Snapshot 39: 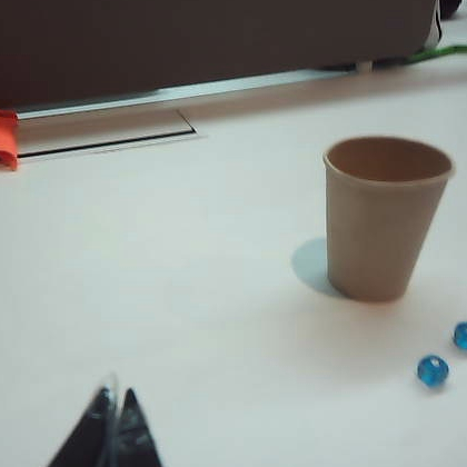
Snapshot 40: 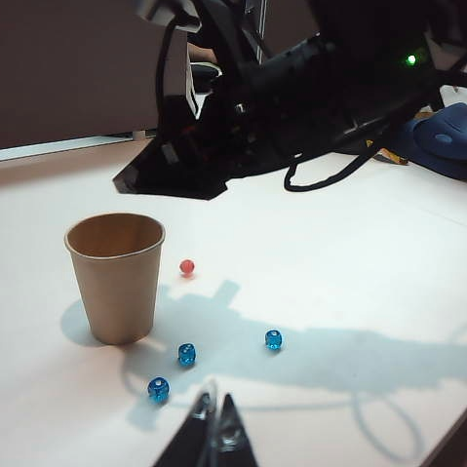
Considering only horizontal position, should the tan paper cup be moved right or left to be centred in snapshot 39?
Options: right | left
left
